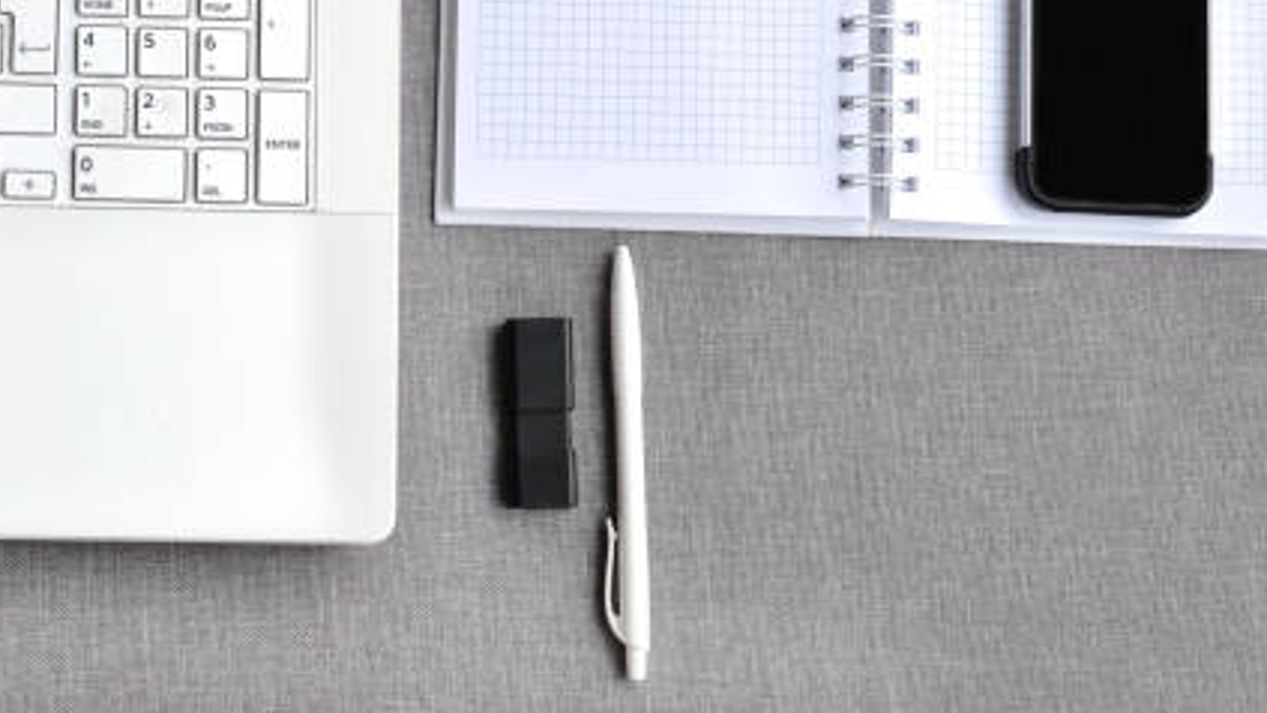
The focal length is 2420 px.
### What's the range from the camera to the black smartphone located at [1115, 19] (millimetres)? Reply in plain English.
The black smartphone located at [1115, 19] appears at a camera distance of 796 mm.

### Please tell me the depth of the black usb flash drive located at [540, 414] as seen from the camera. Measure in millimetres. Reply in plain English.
The z-distance from the camera to the black usb flash drive located at [540, 414] is 780 mm.

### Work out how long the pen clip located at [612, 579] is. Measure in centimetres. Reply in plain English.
Measured along its longest side, the pen clip located at [612, 579] is about 3.9 cm.

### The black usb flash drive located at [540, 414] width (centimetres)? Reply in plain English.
Side to side, the width of the black usb flash drive located at [540, 414] is about 1.9 cm.

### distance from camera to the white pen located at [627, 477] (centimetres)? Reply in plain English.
The camera is separated from the white pen located at [627, 477] by 77.8 cm.

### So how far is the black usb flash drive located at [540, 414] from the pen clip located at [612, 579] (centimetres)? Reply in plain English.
distance from the black usb flash drive located at [540, 414] to the pen clip located at [612, 579] is roughly 5.8 cm

